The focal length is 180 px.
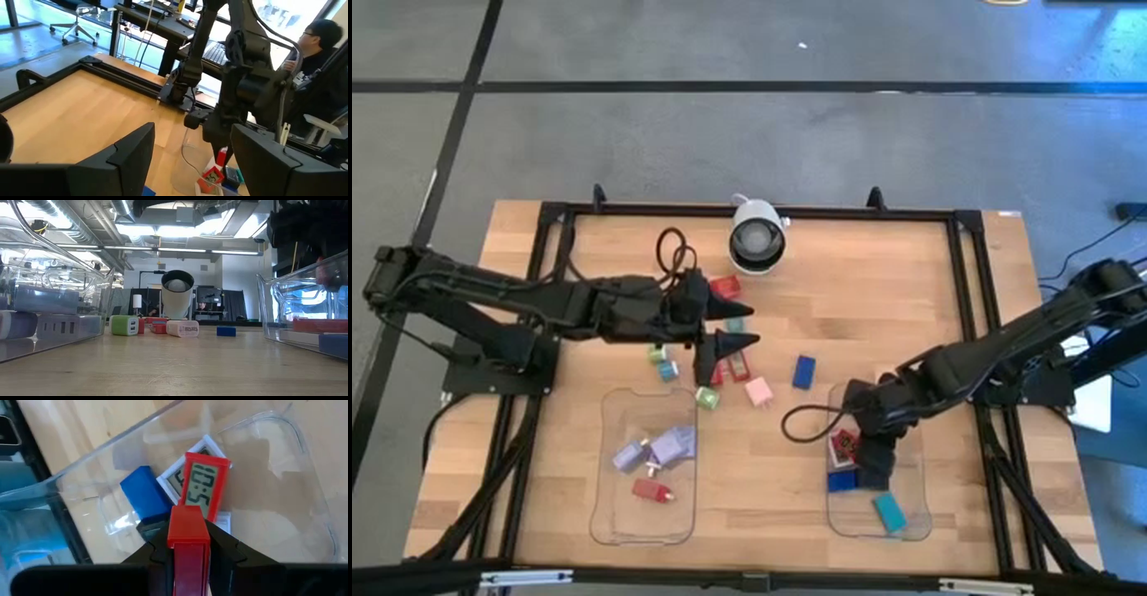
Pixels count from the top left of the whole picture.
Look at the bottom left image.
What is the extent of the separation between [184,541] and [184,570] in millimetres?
13

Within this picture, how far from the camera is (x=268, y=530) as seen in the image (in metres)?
0.16

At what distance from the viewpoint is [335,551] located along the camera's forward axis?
0.15 metres

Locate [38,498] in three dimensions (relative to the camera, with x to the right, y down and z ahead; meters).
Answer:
(-0.203, 0.003, 0.264)

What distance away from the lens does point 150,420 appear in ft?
0.60

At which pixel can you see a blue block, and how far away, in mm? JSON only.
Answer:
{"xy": [142, 497], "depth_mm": 182}

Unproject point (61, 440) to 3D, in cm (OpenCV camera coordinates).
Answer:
(-15.1, -7.6, 23.5)

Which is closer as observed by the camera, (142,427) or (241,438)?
(241,438)

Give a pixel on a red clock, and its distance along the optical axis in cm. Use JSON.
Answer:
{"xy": [204, 487], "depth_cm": 14.0}

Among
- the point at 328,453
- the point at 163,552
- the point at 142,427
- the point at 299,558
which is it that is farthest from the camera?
the point at 142,427

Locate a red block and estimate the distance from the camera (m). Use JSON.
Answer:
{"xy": [187, 531], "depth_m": 0.075}

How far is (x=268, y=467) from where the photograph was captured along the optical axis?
0.15m

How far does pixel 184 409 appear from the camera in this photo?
6.61 inches

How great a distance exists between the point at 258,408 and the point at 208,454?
0.06m

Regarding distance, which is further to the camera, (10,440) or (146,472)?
(10,440)

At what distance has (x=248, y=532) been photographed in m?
0.17

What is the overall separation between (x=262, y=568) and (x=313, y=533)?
14.3cm

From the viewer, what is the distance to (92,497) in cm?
23.6

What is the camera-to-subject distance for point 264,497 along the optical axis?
158mm

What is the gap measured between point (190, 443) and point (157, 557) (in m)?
0.13
